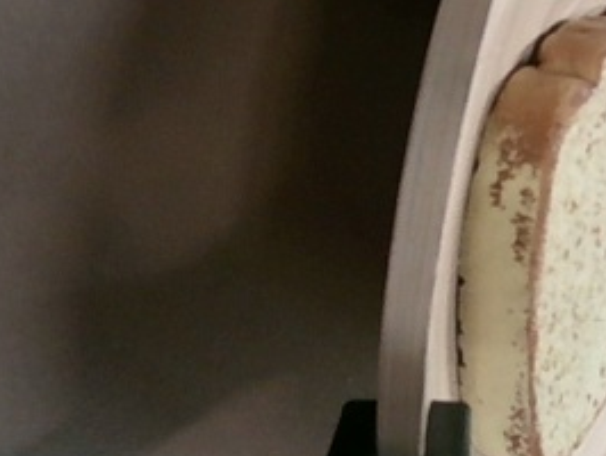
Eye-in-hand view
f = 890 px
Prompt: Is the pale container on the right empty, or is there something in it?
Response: There is something in it

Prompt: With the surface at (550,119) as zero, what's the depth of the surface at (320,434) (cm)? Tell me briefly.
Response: Around 4.5 centimeters deeper.

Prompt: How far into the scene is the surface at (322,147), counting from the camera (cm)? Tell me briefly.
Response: Somewhere near 19.0 centimeters.

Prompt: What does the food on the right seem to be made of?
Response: Bread

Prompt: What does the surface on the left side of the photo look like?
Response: A dark, shadowy brownish-grey surface

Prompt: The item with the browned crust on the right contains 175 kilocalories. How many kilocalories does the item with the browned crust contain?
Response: 175 kilocalories

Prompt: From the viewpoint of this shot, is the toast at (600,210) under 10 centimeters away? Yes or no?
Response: no

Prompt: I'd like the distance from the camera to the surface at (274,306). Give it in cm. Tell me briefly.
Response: Looks like 19.4 centimeters.

